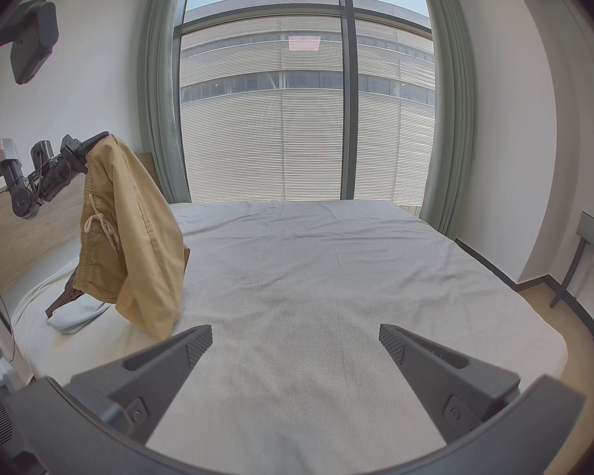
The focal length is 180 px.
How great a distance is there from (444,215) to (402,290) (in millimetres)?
1368

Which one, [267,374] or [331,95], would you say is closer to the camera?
[267,374]

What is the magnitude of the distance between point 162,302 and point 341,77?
176.9 centimetres

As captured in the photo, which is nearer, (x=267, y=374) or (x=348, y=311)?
(x=267, y=374)

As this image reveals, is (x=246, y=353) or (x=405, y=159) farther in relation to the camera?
(x=405, y=159)

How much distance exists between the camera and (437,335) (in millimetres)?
304

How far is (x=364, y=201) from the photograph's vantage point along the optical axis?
1335 mm

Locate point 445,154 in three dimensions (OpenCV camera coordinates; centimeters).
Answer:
(119.8, -66.3, 112.3)

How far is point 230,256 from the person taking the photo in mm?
637

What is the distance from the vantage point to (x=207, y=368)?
10.74 inches

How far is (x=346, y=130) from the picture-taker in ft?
4.082

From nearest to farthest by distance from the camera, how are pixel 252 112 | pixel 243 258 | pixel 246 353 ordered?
pixel 246 353, pixel 243 258, pixel 252 112

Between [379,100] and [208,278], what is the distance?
162.7cm

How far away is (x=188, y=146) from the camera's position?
4.374 feet

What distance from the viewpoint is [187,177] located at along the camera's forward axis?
140.8cm

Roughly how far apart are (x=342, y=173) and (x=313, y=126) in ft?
1.475

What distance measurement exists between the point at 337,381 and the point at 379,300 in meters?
0.235

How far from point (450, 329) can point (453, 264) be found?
34.7cm

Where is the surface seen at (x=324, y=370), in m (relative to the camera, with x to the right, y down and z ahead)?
(0.049, 0.235, 0.274)

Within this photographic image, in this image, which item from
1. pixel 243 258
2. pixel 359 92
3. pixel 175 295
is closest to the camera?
pixel 175 295

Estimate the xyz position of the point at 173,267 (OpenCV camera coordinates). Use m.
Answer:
(-0.282, 0.069, 0.359)

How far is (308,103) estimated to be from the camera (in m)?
1.235

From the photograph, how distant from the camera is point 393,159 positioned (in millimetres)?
1304
